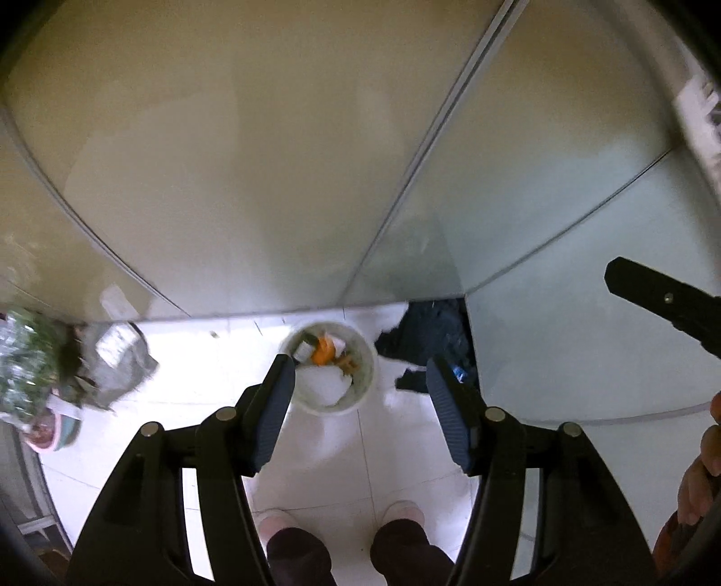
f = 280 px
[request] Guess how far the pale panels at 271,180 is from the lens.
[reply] 22.5 cm
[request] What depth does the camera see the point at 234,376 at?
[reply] 57.1 cm
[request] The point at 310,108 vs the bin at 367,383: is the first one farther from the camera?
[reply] no
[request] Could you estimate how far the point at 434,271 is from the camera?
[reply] 52.6 cm
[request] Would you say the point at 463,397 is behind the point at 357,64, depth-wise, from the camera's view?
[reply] no
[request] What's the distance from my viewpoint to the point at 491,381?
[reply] 59.4 cm
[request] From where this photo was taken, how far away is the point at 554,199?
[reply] 30.1 cm
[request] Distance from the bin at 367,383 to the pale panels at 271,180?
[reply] 38.0 cm
